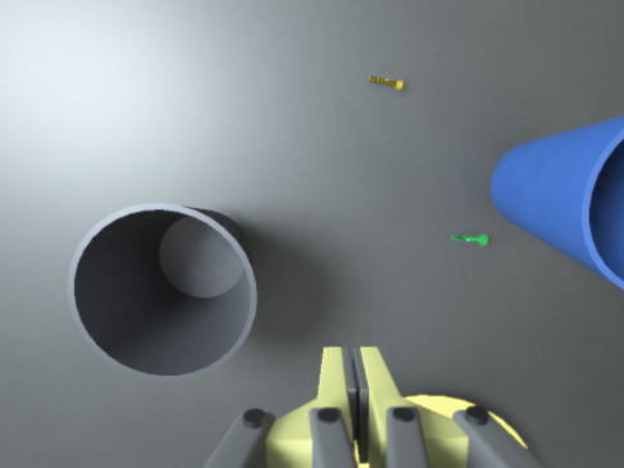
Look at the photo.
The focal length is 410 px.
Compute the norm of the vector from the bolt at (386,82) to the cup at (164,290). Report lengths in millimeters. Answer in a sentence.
The distance is about 198 mm.

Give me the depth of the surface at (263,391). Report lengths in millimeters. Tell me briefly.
About 307 mm.

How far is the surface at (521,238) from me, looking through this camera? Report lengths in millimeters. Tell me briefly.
Maybe 288 mm.

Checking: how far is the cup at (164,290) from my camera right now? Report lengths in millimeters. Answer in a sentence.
That's 275 mm.

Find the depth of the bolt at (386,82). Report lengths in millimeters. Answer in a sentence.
It's roughly 263 mm from the lens.

